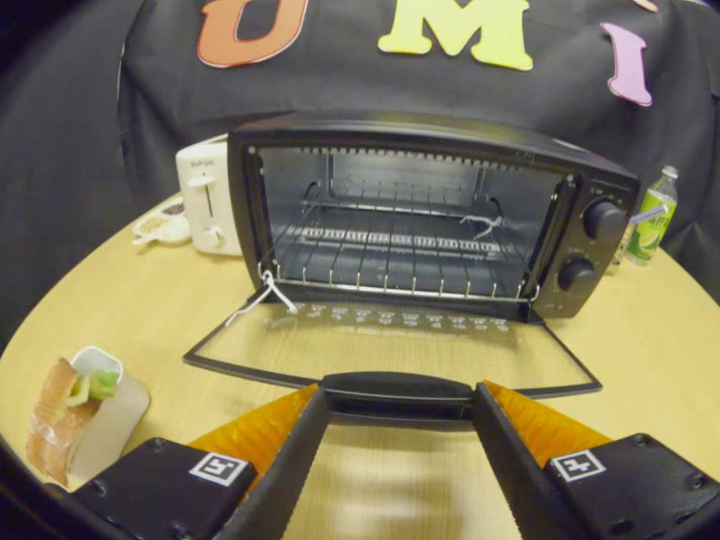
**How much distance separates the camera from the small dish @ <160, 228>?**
About 432 mm

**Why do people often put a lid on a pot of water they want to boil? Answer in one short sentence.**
A lid keeps the heat in, so the water boils sooner.

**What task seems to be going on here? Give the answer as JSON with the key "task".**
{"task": "opening or closing the toaster oven door"}

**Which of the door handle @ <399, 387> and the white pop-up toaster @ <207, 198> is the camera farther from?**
The white pop-up toaster

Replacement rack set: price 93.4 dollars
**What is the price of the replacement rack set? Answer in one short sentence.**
The replacement rack set costs 93.4 dollars.

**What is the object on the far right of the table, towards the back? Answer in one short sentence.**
It is a clear bottle with a green label.

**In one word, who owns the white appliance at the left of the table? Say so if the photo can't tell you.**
Unknown

